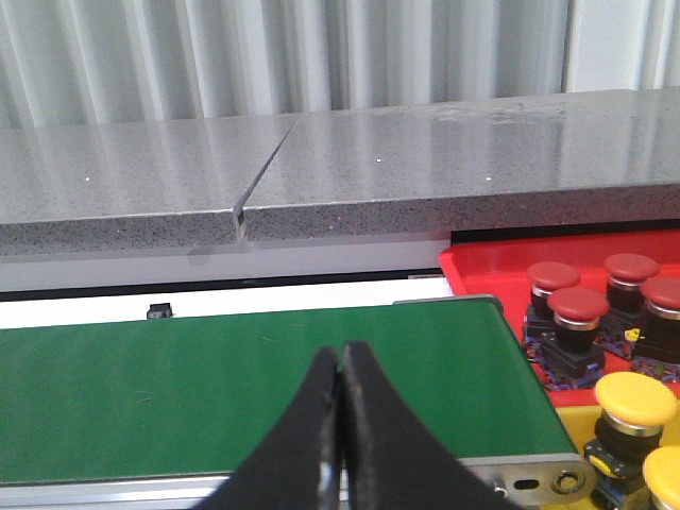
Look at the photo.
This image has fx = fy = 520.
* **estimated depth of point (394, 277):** 22.5 in
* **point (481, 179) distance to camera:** 22.1 in
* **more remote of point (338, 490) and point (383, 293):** Point (383, 293)
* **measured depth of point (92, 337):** 14.5 in
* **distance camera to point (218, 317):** 15.0 in
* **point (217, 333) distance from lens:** 14.3 in
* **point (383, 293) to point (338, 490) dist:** 18.4 in
